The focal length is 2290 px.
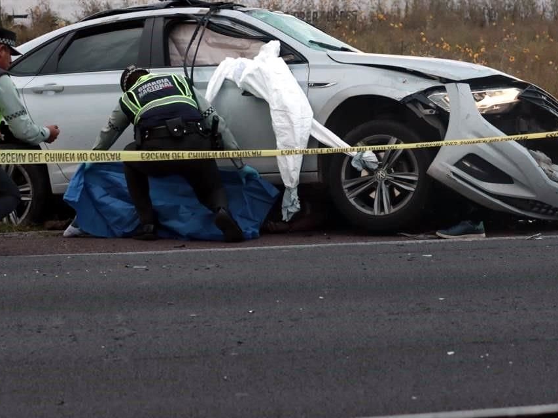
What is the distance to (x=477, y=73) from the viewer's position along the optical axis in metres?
17.1

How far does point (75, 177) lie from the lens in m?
17.7

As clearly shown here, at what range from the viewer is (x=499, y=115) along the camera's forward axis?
55.9 feet

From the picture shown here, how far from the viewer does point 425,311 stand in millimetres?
11939

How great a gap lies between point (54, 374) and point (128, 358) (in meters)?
0.49

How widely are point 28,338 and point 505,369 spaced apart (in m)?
2.68

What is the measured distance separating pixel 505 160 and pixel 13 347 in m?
6.44

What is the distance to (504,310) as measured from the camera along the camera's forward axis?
11886 mm

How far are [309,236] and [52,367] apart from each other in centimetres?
773

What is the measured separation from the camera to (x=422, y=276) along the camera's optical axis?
1368cm

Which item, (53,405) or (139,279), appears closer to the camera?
(53,405)

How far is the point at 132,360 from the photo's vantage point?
34.2 ft

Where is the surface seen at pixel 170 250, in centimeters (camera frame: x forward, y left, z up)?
(1661, 79, -30)

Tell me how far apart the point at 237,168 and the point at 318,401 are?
339 inches

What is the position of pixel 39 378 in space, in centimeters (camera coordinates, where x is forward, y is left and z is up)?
(1000, 104, -74)

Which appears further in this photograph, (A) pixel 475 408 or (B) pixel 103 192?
(B) pixel 103 192

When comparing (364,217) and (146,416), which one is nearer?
(146,416)

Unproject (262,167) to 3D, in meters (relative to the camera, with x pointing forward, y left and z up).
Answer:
(17.80, 0.13, 0.32)

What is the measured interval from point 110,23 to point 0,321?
7009 millimetres

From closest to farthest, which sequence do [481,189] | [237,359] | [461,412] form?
[461,412] < [237,359] < [481,189]

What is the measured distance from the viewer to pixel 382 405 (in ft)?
29.4

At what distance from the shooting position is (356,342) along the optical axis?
10813 millimetres

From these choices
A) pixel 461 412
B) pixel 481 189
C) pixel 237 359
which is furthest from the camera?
pixel 481 189
